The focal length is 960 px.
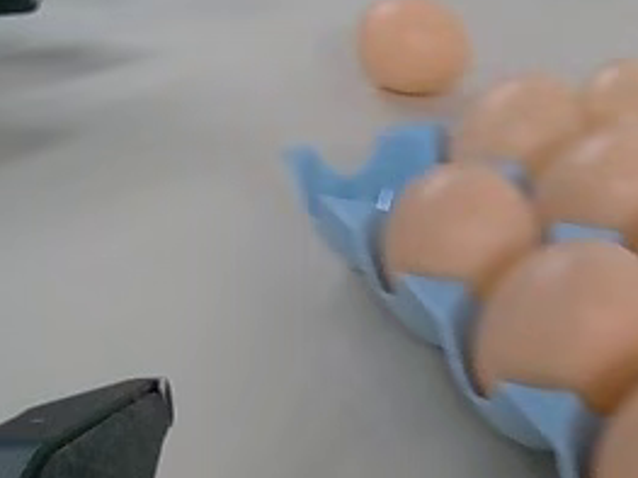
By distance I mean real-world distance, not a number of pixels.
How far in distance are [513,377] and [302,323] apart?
0.287 ft

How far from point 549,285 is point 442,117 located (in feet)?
0.700

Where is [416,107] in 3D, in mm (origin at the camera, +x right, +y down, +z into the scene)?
(42, -56, 415)

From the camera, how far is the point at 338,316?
0.283 m

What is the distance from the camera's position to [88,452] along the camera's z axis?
0.083 m

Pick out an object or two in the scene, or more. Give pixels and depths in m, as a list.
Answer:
- loose egg (411,44): 0.406 m
- carton (430,311): 0.228 m

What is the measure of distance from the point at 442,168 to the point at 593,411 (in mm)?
84

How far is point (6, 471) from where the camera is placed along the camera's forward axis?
74mm

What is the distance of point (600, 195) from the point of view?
0.259 metres

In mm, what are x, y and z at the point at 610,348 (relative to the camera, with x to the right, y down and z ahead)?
(62, 23, 200)

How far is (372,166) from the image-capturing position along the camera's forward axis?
30.4 cm

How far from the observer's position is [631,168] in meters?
0.262

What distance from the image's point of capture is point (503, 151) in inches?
11.74

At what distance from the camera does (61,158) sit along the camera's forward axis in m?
0.369

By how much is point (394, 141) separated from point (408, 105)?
0.369ft
